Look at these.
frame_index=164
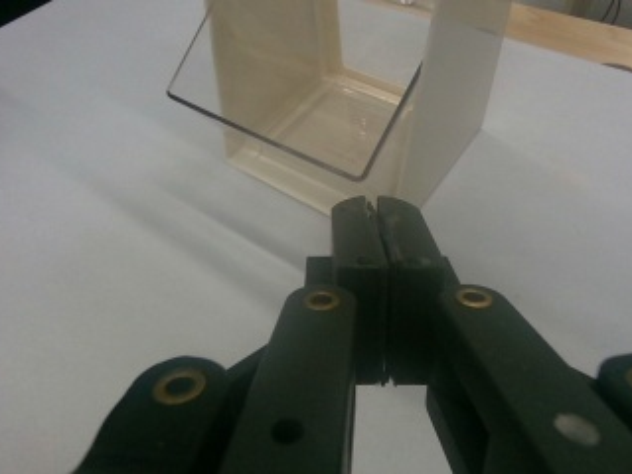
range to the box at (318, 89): 340 millimetres.
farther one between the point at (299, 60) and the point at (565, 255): The point at (299, 60).
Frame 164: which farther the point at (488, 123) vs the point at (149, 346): The point at (488, 123).
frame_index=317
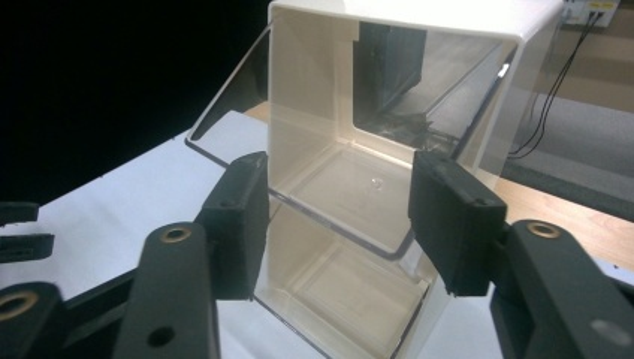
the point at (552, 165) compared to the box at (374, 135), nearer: The box at (374, 135).
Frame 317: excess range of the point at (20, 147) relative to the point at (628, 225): 323 millimetres.
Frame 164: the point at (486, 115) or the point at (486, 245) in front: The point at (486, 245).
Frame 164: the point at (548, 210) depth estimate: 257 millimetres.
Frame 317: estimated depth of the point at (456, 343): 277 millimetres.
